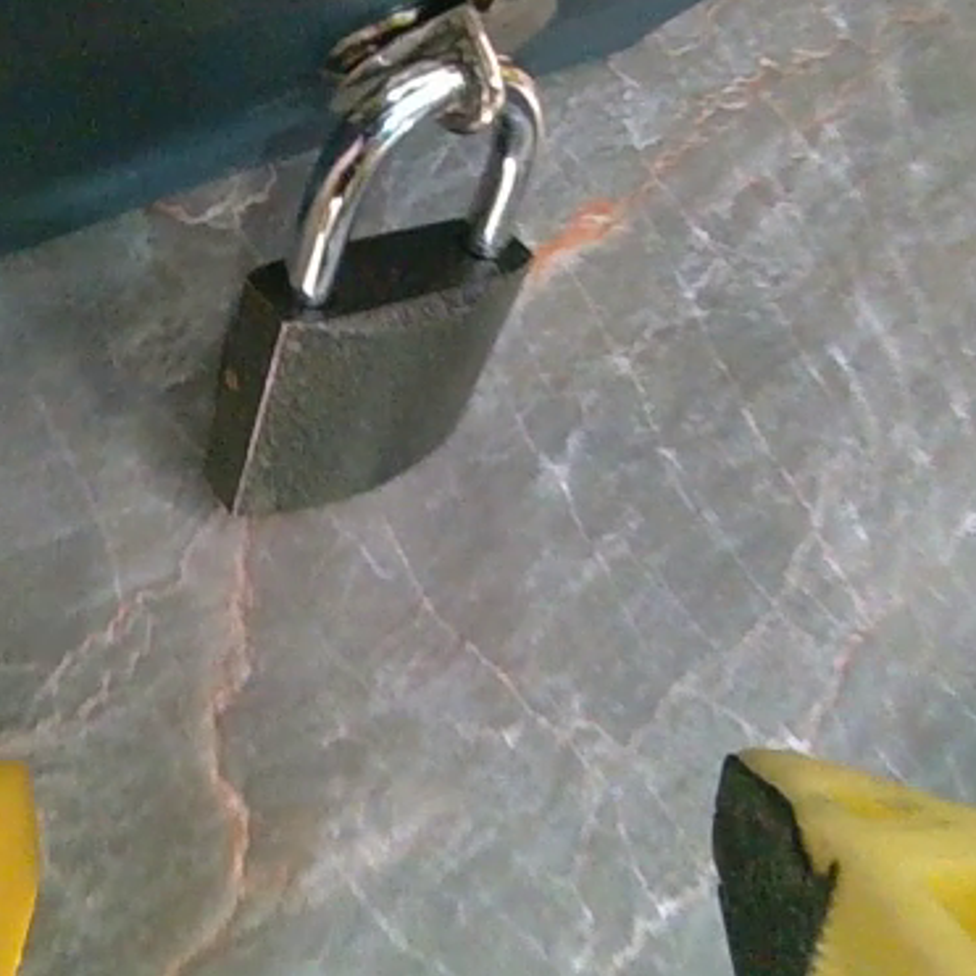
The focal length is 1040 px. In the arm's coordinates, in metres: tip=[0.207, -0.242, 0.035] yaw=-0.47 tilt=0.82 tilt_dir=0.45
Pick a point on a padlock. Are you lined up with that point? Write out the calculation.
Padlock: at (361, 338)
Where the gripper would land if lowered straight down: (254, 774)
Error right in the image ≈ -0.003 m
Error up in the image ≈ 0.042 m
Image right, in the arm's axes = (cos(yaw), sin(yaw)) = (cos(-0.47), sin(-0.47)) = (0.892, -0.453)
Image up, in the arm's axes = (-sin(yaw), cos(yaw)) = (0.453, 0.892)
Move = error right · image right + error up · image up = -0.003 · (0.892, -0.453) + 0.042 · (0.453, 0.892) = (0.016, 0.039) m
Goal = tip + move = (0.207, -0.242) + (0.016, 0.039) = (0.223, -0.203) m
Length of the move = √(0.016² + 0.039²) = 0.042 m
Lined up (within 0.02 m)? 0.042 ≥ 0.02, so no
